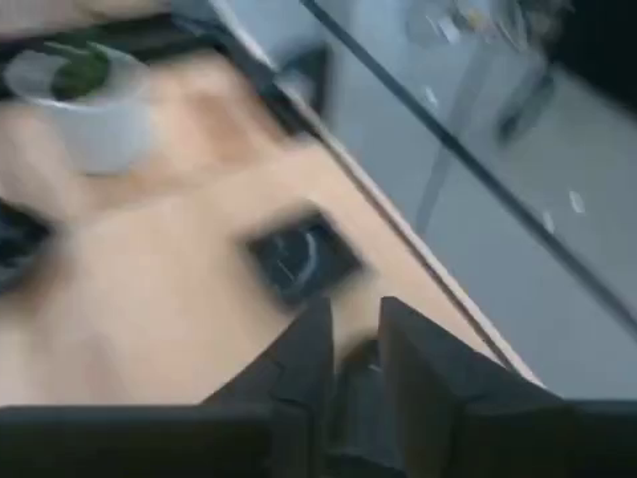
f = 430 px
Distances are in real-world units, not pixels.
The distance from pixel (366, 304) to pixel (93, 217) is 22.1 centimetres.
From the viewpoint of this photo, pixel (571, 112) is 185.4 centimetres away.
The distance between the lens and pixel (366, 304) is 26.8 centimetres.
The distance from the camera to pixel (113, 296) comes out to 29.9 centimetres.
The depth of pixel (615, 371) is 119.5 centimetres.
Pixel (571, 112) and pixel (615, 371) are 115.6 centimetres apart.
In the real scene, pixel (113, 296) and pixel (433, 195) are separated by 129.7 centimetres, point to point.
